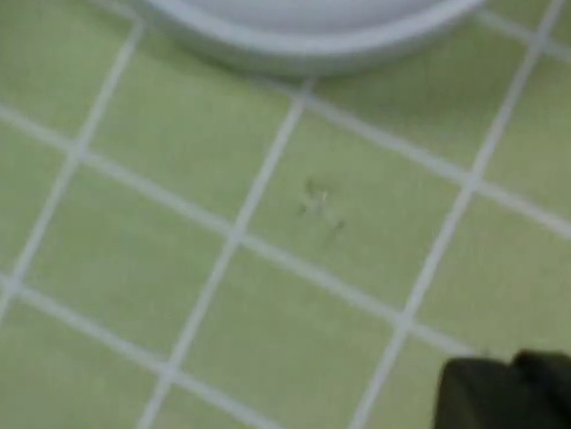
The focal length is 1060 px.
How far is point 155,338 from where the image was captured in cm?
29.2

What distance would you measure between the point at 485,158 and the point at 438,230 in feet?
0.08

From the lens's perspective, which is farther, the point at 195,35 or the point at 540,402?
the point at 195,35

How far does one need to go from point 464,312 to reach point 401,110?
58 mm

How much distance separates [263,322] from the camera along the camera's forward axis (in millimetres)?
296

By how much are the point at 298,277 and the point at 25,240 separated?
0.08m

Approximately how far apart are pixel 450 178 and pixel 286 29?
2.60 inches

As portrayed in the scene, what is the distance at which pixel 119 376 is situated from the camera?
290 mm

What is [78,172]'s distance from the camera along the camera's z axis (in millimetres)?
289

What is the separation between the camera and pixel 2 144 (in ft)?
0.94

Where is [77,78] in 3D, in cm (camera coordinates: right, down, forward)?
(-5.7, -3.8, 28.9)

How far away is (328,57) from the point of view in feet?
0.90

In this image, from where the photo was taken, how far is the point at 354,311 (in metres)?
0.30

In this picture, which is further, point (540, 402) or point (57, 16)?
point (57, 16)

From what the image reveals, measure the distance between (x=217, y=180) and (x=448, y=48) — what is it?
0.07 meters

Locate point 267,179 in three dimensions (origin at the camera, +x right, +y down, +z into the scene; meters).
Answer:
(-0.005, -0.010, 0.296)

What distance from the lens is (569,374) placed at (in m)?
0.12

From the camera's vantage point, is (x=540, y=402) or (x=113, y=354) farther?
(x=113, y=354)

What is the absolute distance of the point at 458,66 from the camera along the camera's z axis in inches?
11.97

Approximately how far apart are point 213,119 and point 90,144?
0.04m

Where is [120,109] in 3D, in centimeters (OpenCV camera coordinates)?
(-4.5, -2.9, 29.1)
